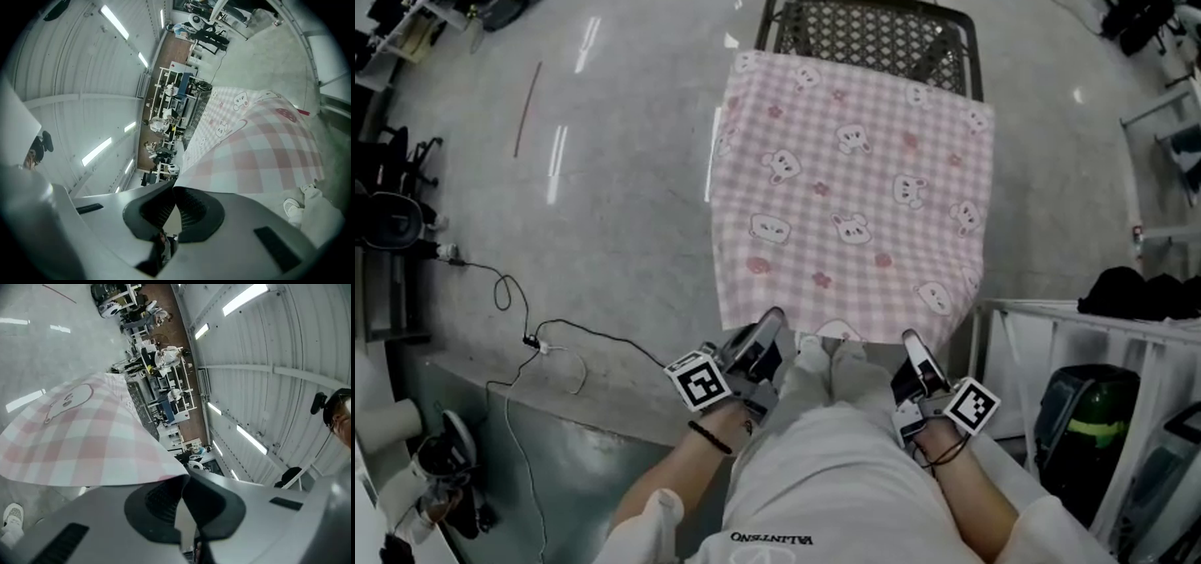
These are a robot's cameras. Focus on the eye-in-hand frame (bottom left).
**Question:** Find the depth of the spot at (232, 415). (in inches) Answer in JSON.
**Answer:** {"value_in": 124.5}

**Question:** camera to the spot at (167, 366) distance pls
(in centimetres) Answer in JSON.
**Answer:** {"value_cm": 198.0}

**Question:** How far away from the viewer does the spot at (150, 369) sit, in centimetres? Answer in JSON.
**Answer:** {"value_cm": 158.9}

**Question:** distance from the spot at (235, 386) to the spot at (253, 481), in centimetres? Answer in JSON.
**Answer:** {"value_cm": 330.9}

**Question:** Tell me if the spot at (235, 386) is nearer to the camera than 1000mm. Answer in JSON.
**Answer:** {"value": false}

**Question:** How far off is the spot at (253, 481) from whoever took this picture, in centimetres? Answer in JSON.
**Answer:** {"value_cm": 267.0}

